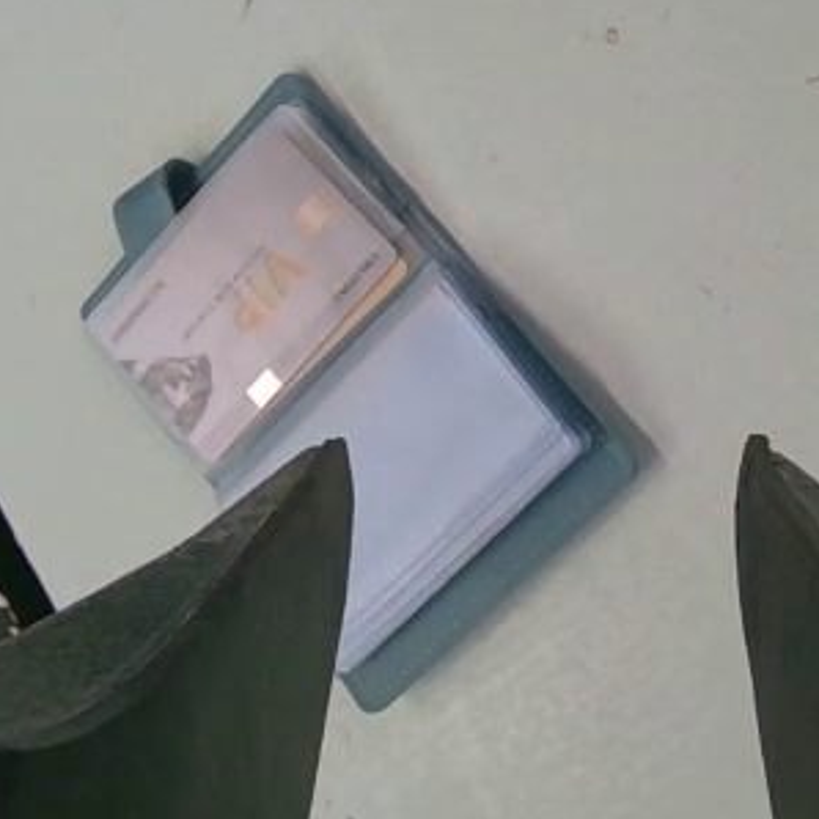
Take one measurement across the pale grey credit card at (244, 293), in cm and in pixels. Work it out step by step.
Real size ≈ 5.8 cm
Opposite edges: (177, 223), (310, 361)
Apparent size = √((310 − 177)² + (361 − 223)²) = 192 px
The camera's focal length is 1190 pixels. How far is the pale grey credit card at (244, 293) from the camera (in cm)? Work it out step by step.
Depth = focal length × real size / apparent size = 1190 × 5.8 / 192 = 35.9 cm
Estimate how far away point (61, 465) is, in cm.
37.9
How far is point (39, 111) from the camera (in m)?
0.384
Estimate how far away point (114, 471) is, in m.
0.372
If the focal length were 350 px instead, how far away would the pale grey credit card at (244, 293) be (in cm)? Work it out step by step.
Depth = focal length × real size / apparent size = 350 × 5.8 / 192 = 10.6 cm
